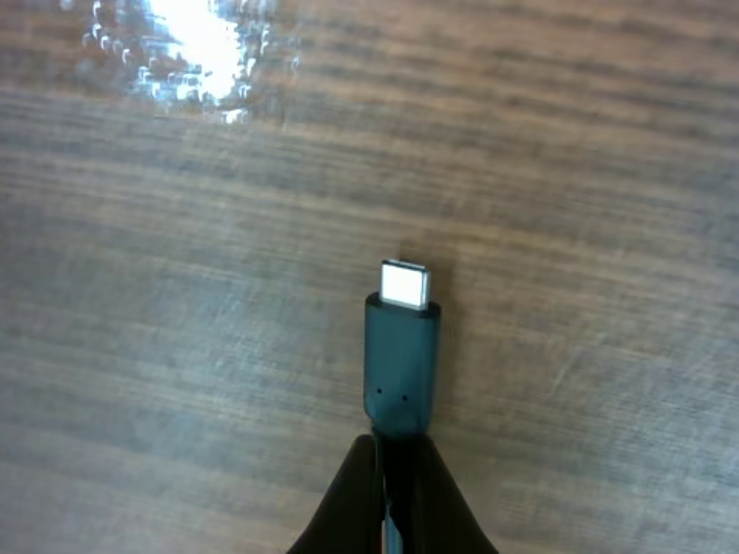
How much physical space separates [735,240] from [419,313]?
4.7cm

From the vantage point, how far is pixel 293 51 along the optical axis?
72mm

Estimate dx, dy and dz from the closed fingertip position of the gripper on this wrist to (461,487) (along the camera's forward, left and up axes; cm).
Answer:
(0.0, -1.3, -0.6)

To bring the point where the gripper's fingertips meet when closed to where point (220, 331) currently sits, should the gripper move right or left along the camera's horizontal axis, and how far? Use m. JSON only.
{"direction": "left", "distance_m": 0.032}

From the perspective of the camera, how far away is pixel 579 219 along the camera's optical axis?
72 millimetres

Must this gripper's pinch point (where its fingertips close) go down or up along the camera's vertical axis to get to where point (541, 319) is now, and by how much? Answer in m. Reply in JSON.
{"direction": "up", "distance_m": 0.028}

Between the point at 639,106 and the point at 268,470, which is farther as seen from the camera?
the point at 268,470

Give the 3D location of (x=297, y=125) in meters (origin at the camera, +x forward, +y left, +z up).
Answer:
(0.076, 0.011, 0.023)

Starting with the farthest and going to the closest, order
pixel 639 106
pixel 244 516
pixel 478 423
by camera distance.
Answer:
pixel 244 516, pixel 478 423, pixel 639 106

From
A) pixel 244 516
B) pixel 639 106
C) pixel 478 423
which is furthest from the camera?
pixel 244 516

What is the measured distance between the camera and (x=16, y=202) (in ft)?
0.298

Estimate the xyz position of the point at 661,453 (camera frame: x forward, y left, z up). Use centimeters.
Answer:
(8.4, -5.1, -3.1)

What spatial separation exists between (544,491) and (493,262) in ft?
0.154

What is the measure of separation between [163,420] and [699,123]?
0.107m

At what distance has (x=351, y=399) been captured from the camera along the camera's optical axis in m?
0.093

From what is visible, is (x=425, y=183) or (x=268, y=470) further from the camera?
(x=268, y=470)

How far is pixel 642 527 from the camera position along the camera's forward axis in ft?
0.297

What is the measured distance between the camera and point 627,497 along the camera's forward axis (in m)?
0.089

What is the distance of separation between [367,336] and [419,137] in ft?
0.109

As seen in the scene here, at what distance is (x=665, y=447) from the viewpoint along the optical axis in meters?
0.083

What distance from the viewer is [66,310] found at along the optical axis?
9.8 cm

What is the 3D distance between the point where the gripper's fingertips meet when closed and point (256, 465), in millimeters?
29

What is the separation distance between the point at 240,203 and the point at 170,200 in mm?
13

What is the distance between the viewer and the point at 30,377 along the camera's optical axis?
10.6 cm

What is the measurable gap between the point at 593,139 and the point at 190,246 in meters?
0.066

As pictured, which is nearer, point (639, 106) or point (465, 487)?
point (639, 106)

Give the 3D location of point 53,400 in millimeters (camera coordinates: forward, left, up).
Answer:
(108, 66, -26)
